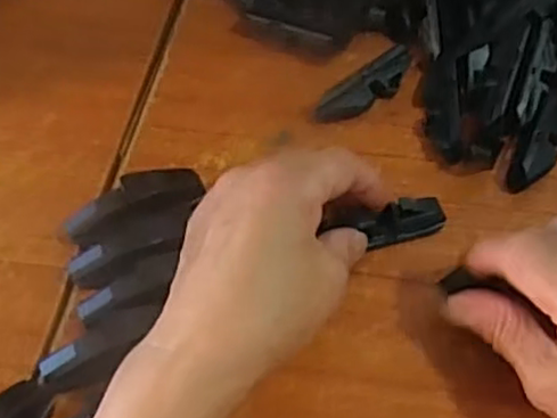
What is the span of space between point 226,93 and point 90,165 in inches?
3.68

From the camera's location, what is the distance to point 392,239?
1.311 feet

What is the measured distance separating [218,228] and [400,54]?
8.12 inches

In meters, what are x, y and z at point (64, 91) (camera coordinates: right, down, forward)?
(-0.132, -0.072, 0.484)

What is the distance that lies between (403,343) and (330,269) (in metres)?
0.07

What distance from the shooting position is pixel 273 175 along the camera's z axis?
33.3 centimetres

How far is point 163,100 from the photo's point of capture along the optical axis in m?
0.48

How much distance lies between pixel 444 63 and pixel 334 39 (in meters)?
0.07

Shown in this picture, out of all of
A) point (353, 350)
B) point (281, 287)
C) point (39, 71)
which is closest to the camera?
point (281, 287)

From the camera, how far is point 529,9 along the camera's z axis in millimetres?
475

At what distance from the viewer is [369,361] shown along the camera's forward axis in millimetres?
368

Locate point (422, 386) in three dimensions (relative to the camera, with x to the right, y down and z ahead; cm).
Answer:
(7.0, 8.7, 36.3)

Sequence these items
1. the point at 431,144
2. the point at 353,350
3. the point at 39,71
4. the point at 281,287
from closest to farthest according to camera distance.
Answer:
1. the point at 281,287
2. the point at 353,350
3. the point at 431,144
4. the point at 39,71

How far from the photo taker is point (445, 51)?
0.47 metres

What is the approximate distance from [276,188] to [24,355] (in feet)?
0.52

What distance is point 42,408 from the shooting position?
1.158 feet

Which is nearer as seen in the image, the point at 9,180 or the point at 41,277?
the point at 41,277

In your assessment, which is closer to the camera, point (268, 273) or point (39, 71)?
point (268, 273)

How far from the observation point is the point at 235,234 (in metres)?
0.33

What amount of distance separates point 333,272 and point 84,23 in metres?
0.29

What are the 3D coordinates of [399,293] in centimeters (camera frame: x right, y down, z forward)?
(6.3, 4.4, 39.4)

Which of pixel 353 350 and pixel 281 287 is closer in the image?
pixel 281 287

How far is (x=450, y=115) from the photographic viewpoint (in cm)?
45.0
